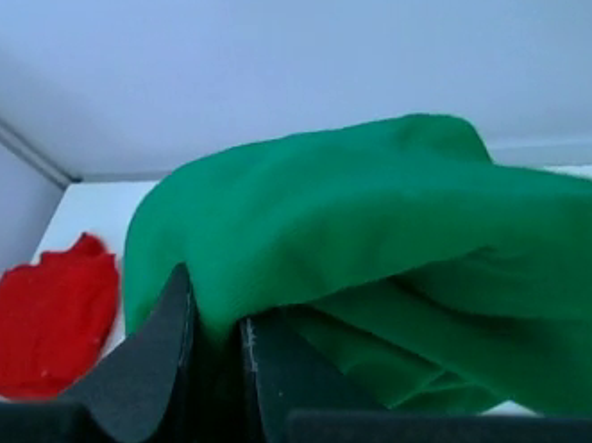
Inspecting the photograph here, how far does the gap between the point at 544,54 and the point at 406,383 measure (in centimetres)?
49.2

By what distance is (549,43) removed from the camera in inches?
22.68

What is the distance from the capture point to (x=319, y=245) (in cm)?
13.2

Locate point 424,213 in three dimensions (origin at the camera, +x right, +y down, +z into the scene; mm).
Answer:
(25, -2, 141)

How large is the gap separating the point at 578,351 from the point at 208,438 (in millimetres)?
104

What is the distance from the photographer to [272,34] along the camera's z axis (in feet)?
2.155

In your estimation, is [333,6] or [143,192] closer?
[333,6]

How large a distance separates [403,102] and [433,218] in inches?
22.58

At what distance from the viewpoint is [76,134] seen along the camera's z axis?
0.966 meters

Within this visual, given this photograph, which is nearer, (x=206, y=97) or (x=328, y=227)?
(x=328, y=227)

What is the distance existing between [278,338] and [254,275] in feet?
0.073

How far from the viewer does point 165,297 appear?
0.119 meters

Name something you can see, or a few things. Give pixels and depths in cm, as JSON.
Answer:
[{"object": "green cloth", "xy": [408, 225], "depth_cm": 14.0}]

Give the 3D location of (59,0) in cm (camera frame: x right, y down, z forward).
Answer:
(-24.5, -23.0, 69.8)

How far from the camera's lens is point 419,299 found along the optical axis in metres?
0.161

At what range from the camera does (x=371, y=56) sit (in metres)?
0.649

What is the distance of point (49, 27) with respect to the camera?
2.448 ft

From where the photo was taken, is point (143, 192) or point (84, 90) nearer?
point (84, 90)
